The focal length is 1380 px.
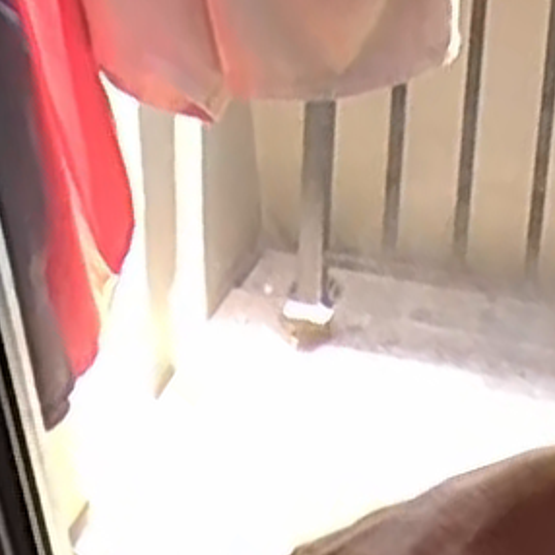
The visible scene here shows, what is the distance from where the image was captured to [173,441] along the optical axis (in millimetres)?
2141

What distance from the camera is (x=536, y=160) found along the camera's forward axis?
5.771 feet

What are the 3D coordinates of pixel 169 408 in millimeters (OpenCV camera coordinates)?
(-161, 196, 2089)

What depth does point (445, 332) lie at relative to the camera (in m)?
2.073

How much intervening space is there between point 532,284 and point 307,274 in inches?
12.82

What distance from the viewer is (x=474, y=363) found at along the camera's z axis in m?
2.097

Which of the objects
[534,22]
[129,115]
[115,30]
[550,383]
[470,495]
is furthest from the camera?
[550,383]

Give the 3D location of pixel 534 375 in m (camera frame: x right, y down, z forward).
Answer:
(0.392, 0.149, 2.089)

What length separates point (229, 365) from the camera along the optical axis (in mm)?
2110

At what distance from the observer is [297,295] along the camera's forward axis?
6.771ft

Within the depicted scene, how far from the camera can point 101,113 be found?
55.46 inches

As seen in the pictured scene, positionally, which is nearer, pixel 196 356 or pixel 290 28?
pixel 290 28

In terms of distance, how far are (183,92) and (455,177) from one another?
0.556 meters

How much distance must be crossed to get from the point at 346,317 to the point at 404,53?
742mm

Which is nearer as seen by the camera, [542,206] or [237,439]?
[542,206]

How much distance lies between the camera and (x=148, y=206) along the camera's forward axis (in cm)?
182.2

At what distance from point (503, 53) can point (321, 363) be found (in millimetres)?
702

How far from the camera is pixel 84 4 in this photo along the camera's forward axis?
1320mm

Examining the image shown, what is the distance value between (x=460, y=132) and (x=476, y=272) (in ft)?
0.952

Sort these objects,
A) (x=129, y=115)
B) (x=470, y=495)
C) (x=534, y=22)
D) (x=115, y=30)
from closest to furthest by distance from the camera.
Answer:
1. (x=470, y=495)
2. (x=115, y=30)
3. (x=534, y=22)
4. (x=129, y=115)

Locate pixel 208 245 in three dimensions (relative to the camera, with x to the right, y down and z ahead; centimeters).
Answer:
(-10.2, -4.8, 205.0)

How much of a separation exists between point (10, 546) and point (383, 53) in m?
0.601

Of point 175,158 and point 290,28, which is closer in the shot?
point 290,28
